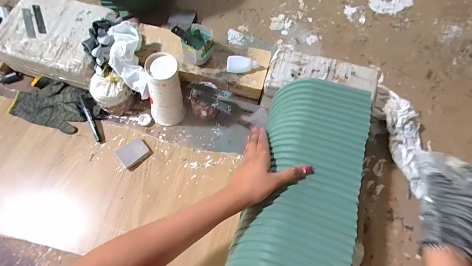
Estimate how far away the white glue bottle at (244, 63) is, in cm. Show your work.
Opposite edges: (226, 64), (259, 66)
Physical size ≈ 7.5 cm
Apparent size = √((259 − 226)² + (66 − 64)²) = 33 px
Focal length ≈ 250 px
Depth = focal length × physical size ÷ apparent size = 250 × 7.5 ÷ 33 = 56.8 cm
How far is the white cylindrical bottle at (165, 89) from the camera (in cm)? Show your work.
Opposite edges: (158, 52), (170, 126)
Physical size ≈ 16.4 cm
Apparent size = √((170 − 158)² + (126 − 52)²) = 75 px
Depth = focal length × physical size ÷ apparent size = 250 × 16.4 ÷ 75 = 54.7 cm
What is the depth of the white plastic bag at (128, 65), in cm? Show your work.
Opposite edges: (129, 21), (142, 99)
Physical size ≈ 16.5 cm
Apparent size = √((142 − 129)² + (99 − 21)²) = 79 px
Depth = focal length × physical size ÷ apparent size = 250 × 16.5 ÷ 79 = 52.2 cm
